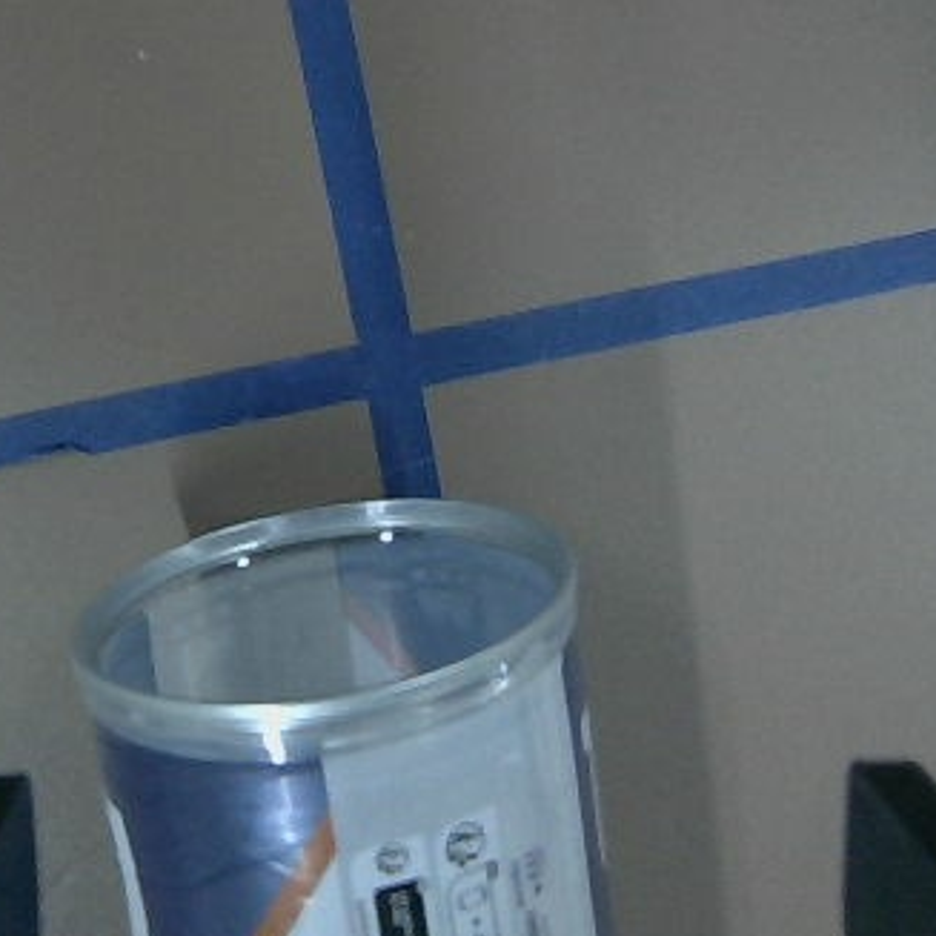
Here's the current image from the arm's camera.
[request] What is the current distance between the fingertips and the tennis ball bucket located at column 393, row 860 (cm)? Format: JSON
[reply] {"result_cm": 1.4}
